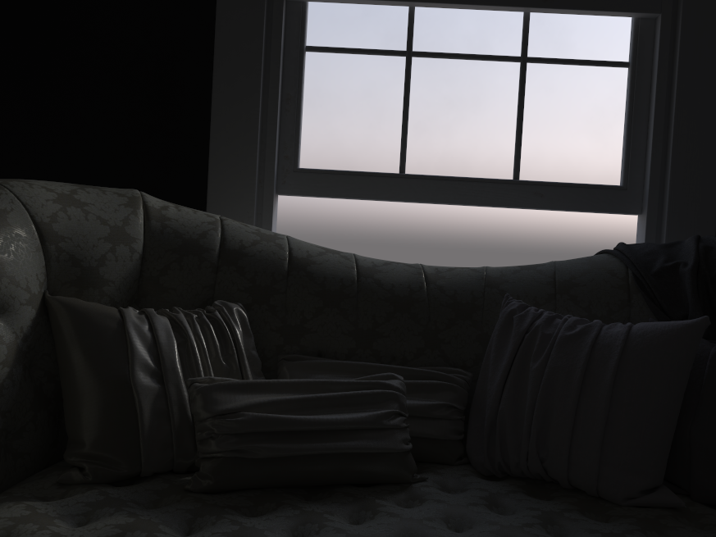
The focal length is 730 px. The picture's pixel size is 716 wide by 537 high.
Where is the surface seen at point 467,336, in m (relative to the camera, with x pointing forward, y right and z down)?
(2.08, 0.32, 0.20)

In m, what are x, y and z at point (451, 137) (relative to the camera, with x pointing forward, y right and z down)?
(2.73, 0.35, -0.49)

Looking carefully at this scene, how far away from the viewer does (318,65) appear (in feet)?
9.01

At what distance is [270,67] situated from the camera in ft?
8.78

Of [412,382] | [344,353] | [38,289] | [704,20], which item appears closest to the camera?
[38,289]

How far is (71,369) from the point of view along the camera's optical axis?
5.61 ft

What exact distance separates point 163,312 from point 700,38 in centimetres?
207

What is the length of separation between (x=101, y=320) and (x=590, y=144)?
1.85 m

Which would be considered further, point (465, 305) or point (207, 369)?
point (465, 305)

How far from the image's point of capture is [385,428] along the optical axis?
169 centimetres

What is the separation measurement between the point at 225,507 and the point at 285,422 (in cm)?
22

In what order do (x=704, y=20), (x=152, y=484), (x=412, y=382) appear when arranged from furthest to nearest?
(x=704, y=20), (x=412, y=382), (x=152, y=484)

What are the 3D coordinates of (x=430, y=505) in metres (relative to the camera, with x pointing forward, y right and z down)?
(1.56, 0.16, 0.51)

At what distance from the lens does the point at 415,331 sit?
2086mm

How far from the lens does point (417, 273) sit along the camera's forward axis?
2.21m

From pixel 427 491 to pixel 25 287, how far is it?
1.06 metres

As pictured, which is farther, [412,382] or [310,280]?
[310,280]

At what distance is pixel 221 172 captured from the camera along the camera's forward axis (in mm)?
2666

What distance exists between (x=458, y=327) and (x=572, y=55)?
4.10 ft

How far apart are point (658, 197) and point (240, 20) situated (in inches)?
65.0

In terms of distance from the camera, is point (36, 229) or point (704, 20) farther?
point (704, 20)

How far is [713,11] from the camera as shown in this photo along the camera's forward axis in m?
2.56

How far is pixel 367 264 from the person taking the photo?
2225 millimetres
